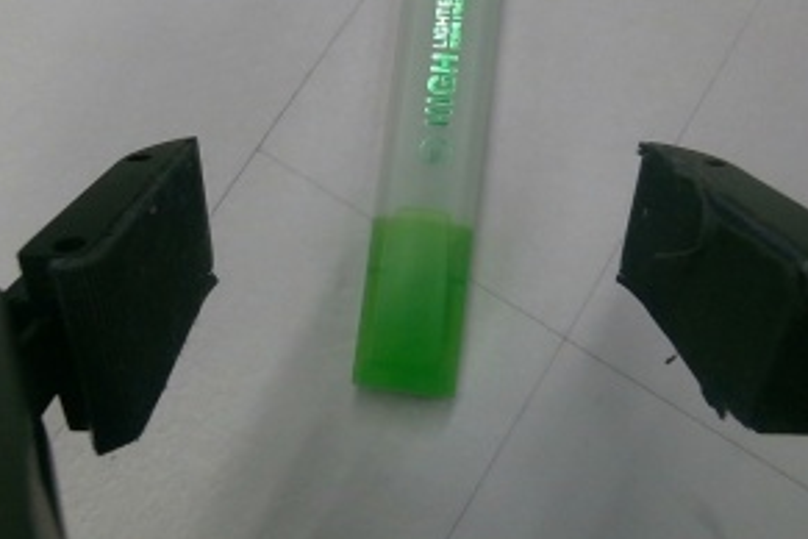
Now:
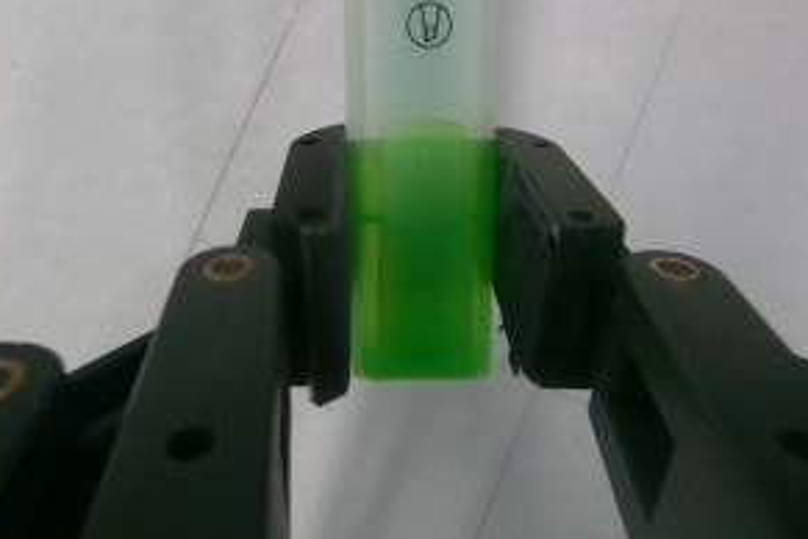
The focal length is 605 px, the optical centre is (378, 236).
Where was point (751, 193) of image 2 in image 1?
[805, 181]
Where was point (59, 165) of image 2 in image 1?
[144, 61]
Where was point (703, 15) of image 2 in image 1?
[775, 10]
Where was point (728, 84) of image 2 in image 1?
[793, 76]
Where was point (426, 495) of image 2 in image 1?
[432, 425]
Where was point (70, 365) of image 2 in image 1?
hidden
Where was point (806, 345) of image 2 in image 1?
out of view
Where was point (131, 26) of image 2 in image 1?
out of view
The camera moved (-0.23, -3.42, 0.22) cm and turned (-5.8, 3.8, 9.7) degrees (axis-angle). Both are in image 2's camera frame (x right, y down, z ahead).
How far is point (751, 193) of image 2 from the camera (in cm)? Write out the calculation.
In image 1: (805, 181)
Lens distortion: small
Without the rotation = (805, 181) rotated by (5.8, -3.8, -9.7) degrees = (736, 56)
Shift in y = 56 - 193 = -137 px
Pixels from centre = 56 - 236 = -180 px
Depth = (focal length × move down - pixels from centre × move ahead) / shift = (605 × (-3.42) - (-180) × 0.22) / (-137) = (-2069.1 - (-39.6)) / (-137) = -2029.5 / (-137) = 14.8 cm
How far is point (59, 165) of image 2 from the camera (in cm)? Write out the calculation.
In image 1: (144, 61)
Lens distortion: small
Without the rotation = (144, 61) rotated by (5.8, -3.8, -9.7) degrees = (55, 35)
Shift in y = 35 - 165 = -130 px
Pixels from centre = 35 - 236 = -201 px
Depth = (focal length × move down - pixels from centre × move ahead) / shift = (605 × (-3.42) - (-201) × 0.22) / (-130) = (-2069.1 - (-44.22)) / (-130) = -2024.88 / (-130) = 15.6 cm
